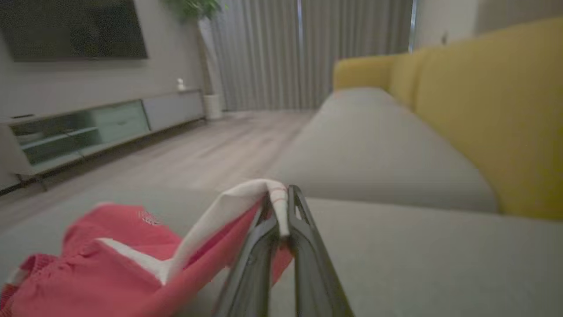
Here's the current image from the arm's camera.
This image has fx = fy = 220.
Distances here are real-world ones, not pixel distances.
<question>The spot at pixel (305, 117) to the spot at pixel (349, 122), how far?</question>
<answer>I'd say 2.06 metres.</answer>
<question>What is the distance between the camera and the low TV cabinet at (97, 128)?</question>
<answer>Estimated at 1.75 metres.</answer>
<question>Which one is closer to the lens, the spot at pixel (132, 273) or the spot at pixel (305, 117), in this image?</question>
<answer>The spot at pixel (132, 273), it seems.</answer>
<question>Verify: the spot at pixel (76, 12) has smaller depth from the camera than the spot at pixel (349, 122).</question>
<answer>Nope</answer>
